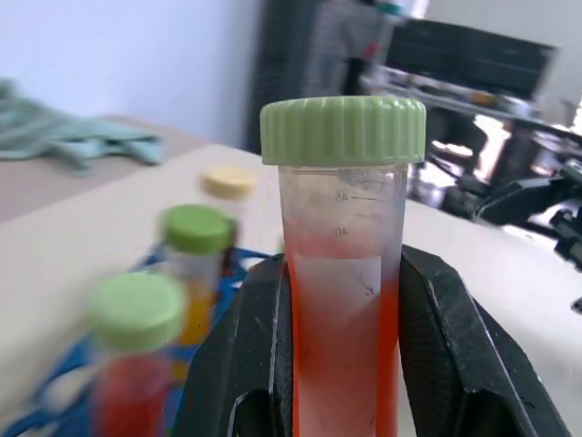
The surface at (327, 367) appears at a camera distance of 9 cm.
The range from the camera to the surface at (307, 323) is 9 cm.
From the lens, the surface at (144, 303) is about 15 cm away.
